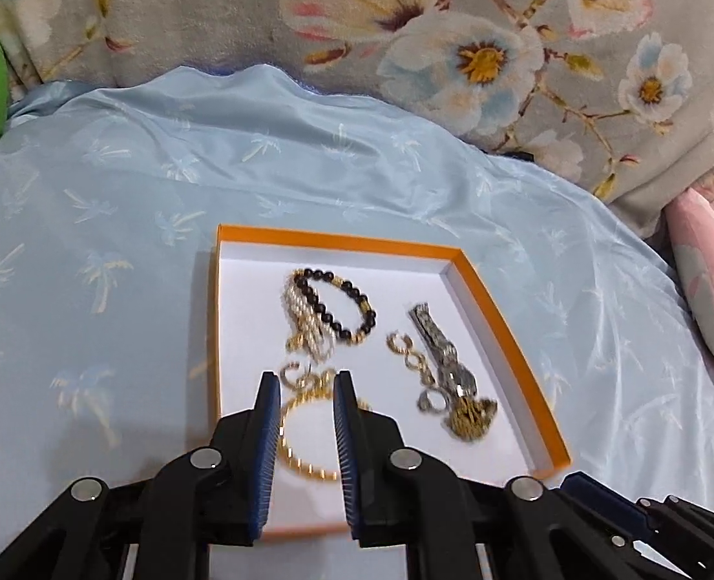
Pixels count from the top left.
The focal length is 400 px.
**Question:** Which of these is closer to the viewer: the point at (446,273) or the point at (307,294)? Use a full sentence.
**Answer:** In this photo, of the point at (446,273) and the point at (307,294), the one closer to the camera is the point at (307,294).

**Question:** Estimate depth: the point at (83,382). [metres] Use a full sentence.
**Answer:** In camera coordinates, the point at (83,382) has a depth of 0.178 m.

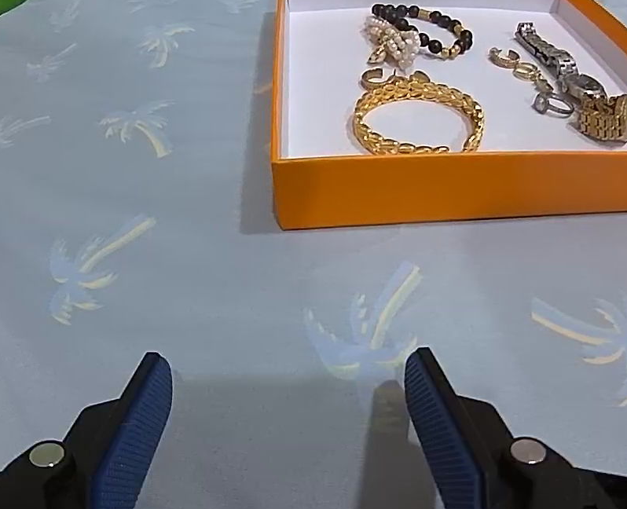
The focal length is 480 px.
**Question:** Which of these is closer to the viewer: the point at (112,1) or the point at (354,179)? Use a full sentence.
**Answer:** In this photo, of the point at (112,1) and the point at (354,179), the one closer to the camera is the point at (354,179).

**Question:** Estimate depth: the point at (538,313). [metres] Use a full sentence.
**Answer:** In camera coordinates, the point at (538,313) has a depth of 0.145 m.

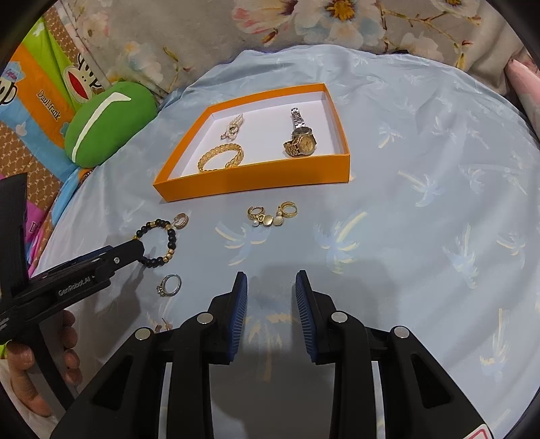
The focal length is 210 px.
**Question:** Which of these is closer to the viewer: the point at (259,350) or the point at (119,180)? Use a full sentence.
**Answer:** In this photo, of the point at (259,350) and the point at (119,180), the one closer to the camera is the point at (259,350).

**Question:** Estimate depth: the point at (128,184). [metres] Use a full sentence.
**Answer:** In camera coordinates, the point at (128,184) has a depth of 0.299 m.

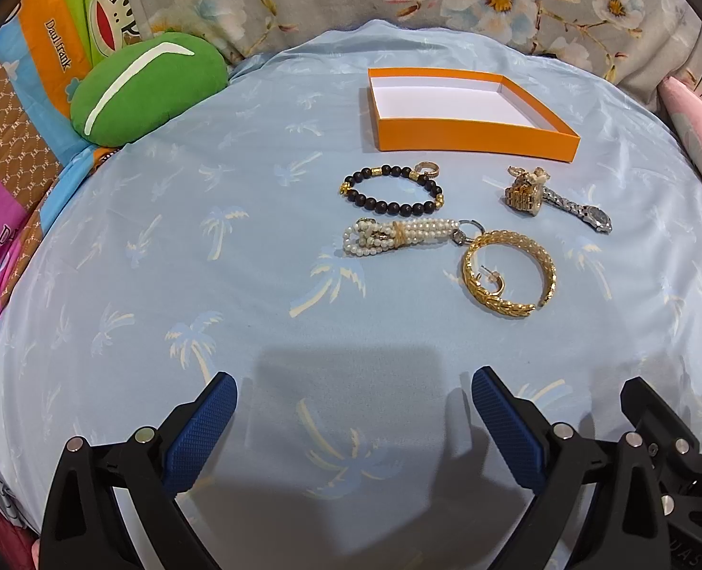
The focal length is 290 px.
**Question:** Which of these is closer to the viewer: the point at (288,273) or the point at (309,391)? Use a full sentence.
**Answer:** In this photo, of the point at (288,273) and the point at (309,391), the one closer to the camera is the point at (309,391).

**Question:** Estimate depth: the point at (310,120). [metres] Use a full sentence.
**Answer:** In camera coordinates, the point at (310,120) has a depth of 0.296 m.

